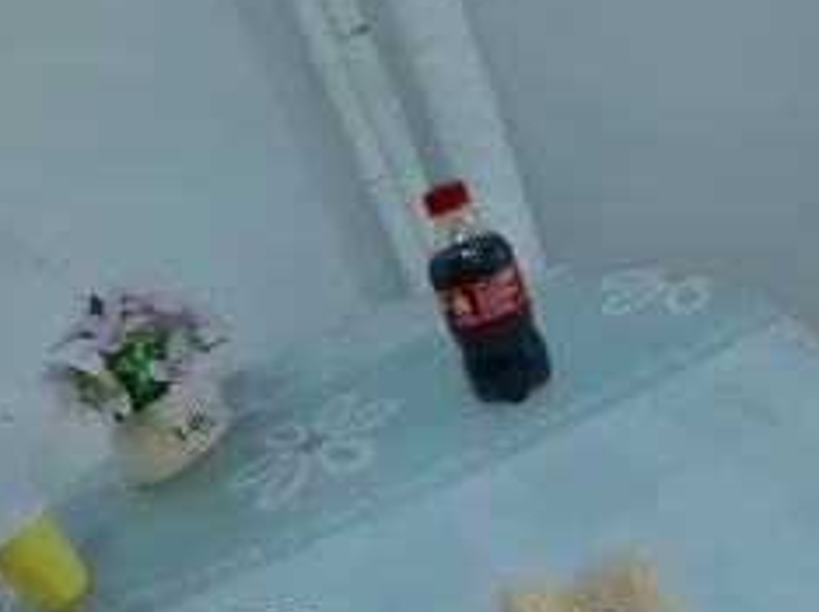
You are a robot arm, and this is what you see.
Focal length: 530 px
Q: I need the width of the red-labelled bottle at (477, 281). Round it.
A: 6 centimeters.
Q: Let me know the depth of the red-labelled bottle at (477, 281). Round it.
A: 34 centimeters.
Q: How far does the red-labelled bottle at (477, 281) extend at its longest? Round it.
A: 16 centimeters.
